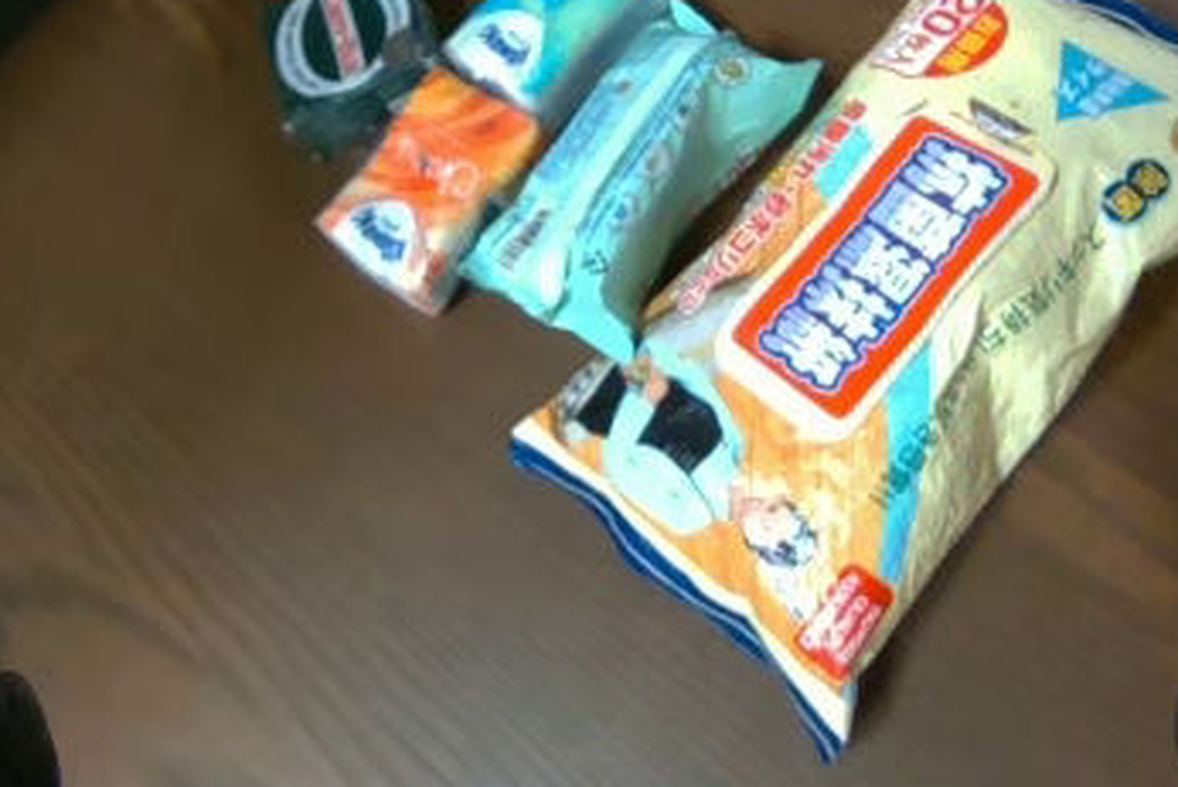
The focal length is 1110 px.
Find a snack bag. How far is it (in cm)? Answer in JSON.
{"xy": [1046, 134], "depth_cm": 29.3}
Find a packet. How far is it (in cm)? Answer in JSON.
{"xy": [689, 103], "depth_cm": 33.2}
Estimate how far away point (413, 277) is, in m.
0.365
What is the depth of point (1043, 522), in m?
0.309
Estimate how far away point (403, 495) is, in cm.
37.1
